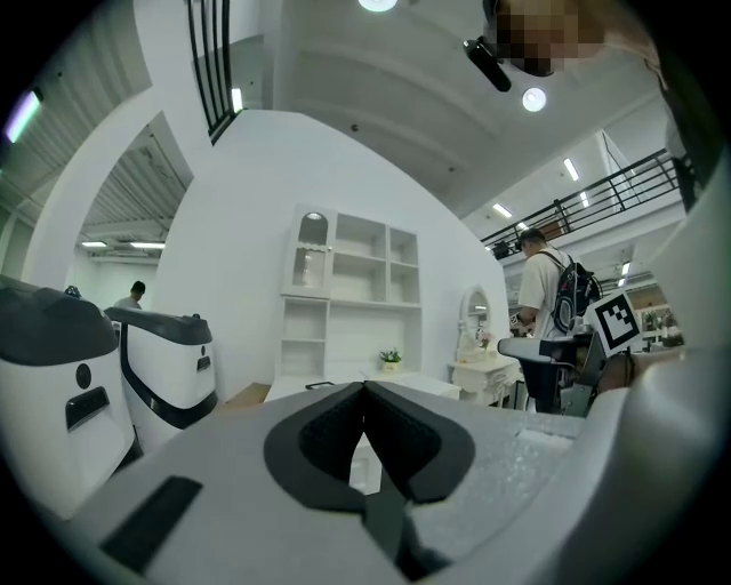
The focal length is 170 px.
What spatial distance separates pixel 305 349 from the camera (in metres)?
1.182

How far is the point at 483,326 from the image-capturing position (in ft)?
6.085

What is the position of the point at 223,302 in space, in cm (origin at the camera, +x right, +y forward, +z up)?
(-102.3, 104.7, -6.4)

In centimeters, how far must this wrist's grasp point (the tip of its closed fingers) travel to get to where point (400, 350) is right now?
142.2

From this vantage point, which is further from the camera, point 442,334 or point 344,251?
point 442,334

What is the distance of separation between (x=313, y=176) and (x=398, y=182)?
3.295 feet

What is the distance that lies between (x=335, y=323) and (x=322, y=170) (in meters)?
1.530

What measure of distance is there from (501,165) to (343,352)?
6011 mm

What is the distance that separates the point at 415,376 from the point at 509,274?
202.47 inches

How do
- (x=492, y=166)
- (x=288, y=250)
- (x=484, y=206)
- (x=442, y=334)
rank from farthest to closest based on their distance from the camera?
(x=484, y=206)
(x=492, y=166)
(x=442, y=334)
(x=288, y=250)

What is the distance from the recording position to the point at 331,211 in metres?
1.175

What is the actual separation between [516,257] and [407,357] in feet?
16.588

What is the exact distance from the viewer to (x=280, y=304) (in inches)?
37.55

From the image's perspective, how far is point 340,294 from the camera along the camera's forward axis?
1352 mm

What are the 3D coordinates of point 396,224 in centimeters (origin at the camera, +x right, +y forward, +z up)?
(33.6, 168.8, 71.1)

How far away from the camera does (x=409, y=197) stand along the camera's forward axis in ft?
6.103

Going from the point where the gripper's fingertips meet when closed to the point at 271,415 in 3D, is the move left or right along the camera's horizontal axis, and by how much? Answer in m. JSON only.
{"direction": "left", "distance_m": 0.049}

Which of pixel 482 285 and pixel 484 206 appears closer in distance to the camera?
pixel 482 285

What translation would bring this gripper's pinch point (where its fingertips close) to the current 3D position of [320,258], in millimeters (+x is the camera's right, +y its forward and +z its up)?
(-293, 978, 279)

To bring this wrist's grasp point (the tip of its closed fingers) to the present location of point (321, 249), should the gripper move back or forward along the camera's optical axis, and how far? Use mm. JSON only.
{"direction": "forward", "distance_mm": 984}

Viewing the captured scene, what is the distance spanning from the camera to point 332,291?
4.372ft

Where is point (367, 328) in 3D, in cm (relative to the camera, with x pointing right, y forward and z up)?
(2.3, 136.8, -28.3)

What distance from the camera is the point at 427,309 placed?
160.1 cm

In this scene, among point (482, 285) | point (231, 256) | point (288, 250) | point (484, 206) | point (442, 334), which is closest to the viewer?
point (288, 250)

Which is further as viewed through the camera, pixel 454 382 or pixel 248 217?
pixel 454 382

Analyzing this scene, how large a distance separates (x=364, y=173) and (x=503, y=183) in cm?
446.7

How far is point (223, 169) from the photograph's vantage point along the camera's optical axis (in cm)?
119.5
